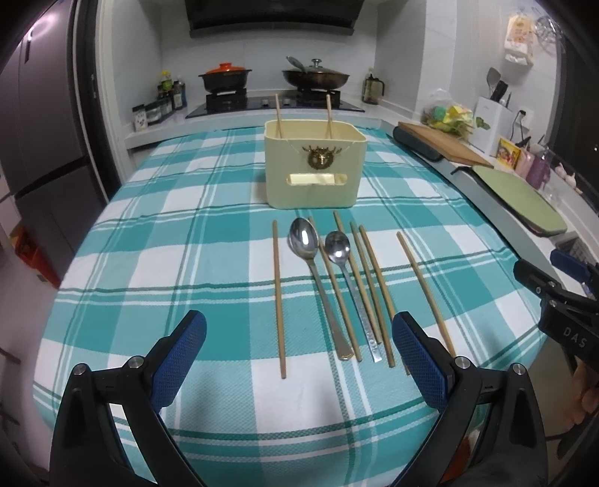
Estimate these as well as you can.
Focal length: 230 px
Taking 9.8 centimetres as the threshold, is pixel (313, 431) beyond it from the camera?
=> Yep.
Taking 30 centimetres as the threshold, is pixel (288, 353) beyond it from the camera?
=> Nope.
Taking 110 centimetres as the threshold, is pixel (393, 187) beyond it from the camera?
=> Nope.
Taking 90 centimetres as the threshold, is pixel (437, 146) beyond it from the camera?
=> Nope.
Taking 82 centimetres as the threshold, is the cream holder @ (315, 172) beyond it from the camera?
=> Nope.
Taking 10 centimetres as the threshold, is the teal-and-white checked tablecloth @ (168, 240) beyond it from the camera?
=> Yep.
